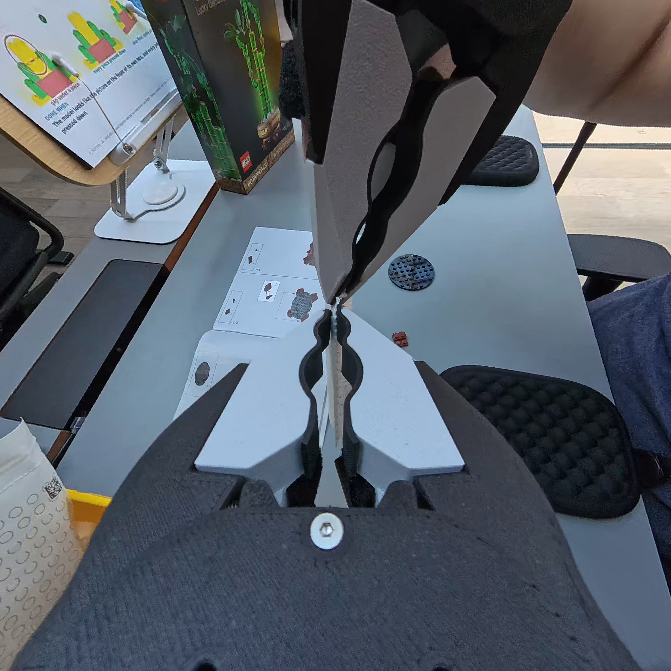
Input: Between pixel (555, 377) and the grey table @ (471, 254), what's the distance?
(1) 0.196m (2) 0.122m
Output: (1)
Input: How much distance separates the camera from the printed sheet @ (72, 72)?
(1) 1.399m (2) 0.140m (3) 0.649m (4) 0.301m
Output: (4)
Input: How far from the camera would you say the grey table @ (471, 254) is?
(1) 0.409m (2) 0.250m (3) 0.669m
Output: (1)
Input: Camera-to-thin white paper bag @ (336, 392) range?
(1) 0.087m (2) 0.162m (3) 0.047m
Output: (2)
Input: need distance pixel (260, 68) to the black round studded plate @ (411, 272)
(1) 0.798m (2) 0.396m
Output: (2)
